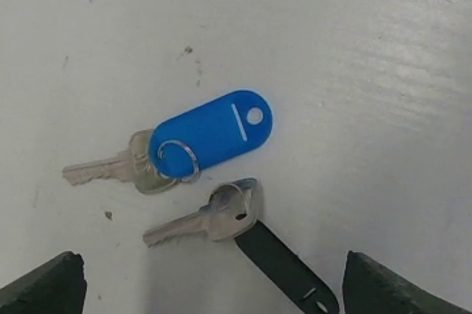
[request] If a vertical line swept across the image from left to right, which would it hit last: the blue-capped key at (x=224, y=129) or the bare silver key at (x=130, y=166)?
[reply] the blue-capped key
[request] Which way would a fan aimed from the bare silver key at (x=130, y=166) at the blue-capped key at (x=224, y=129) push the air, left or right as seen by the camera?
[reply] right
